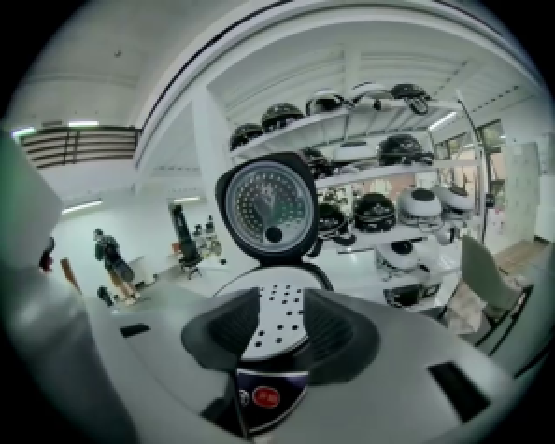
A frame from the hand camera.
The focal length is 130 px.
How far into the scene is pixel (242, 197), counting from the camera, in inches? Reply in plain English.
13.3 inches or so.
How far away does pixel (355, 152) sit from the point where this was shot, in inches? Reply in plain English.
The camera is 26.9 inches from pixel (355, 152).
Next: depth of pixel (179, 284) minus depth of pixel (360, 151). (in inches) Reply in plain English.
Around 73.6 inches, I think.
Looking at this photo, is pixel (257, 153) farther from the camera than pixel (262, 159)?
yes
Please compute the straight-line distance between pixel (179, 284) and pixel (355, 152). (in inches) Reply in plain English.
Somewhere around 153.1 inches.
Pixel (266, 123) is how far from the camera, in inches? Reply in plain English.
About 30.6 inches from the camera.
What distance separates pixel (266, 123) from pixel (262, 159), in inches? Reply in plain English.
I get 29.7 inches.
